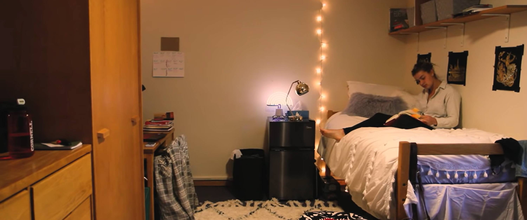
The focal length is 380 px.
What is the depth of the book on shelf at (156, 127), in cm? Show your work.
Opposite edges: (143, 127), (172, 127)
True size ≈ 24.4 cm
Apparent size = 172 - 143 = 29 px
Distance from the camera = focal length · true size / apparent size = 380 · 24.4 / 29 = 319.7 cm
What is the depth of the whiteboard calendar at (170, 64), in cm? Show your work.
Opposite edges: (152, 64), (184, 64)
True size ≈ 32.8 cm
Apparent size = 184 - 152 = 32 px
Distance from the camera = focal length · true size / apparent size = 380 · 32.8 / 32 = 389.5 cm
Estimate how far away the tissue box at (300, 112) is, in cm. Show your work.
Opposite edges: (285, 113), (309, 114)
True size ≈ 23.5 cm
Apparent size = √((309 - 285)² + (114 - 113)²) = 24 px
Distance from the camera = focal length · true size / apparent size = 380 · 23.5 / 24 = 372.1 cm
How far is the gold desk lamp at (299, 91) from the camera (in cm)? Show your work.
Opposite edges: (305, 83), (289, 115)
True size ≈ 34.5 cm
Apparent size = √((305 - 289)² + (115 - 83)²) = 36 px
Distance from the camera = focal length · true size / apparent size = 380 · 34.5 / 36 = 364.2 cm
